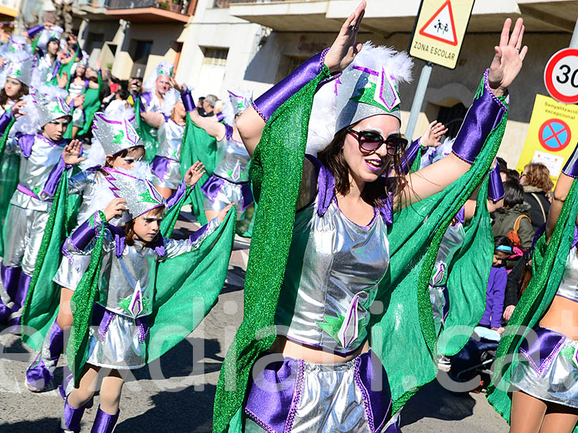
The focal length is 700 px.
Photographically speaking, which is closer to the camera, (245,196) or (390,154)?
(390,154)

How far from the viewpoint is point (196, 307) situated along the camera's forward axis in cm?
408

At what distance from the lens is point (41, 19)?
37.5m

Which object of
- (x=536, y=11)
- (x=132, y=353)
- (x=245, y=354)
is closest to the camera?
(x=245, y=354)

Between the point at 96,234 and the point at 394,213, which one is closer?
the point at 394,213

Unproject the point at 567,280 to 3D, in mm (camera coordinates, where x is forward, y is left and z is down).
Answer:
(3592, -1419, 324)

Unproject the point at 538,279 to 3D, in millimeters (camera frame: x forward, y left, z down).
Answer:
(3540, -1251, 316)

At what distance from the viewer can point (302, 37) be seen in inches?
729

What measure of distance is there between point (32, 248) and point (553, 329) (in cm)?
365

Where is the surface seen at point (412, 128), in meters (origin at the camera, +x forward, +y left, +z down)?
(7.31, -1.28, -0.92)

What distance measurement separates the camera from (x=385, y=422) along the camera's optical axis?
250cm

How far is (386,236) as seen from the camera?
8.33 feet

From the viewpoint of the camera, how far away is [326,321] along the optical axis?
235 centimetres

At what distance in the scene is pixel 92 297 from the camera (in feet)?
11.3

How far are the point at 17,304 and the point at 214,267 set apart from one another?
1894 millimetres

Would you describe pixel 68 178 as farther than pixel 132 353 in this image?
Yes

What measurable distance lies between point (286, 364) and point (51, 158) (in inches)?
147

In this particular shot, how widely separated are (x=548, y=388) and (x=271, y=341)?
194 cm

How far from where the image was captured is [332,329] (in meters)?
2.35

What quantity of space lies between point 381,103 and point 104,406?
7.06 ft

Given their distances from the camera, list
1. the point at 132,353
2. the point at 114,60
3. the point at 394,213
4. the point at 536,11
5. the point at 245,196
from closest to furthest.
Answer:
1. the point at 394,213
2. the point at 132,353
3. the point at 245,196
4. the point at 536,11
5. the point at 114,60

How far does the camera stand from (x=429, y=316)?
8.80 ft

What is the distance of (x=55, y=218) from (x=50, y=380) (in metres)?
1.00
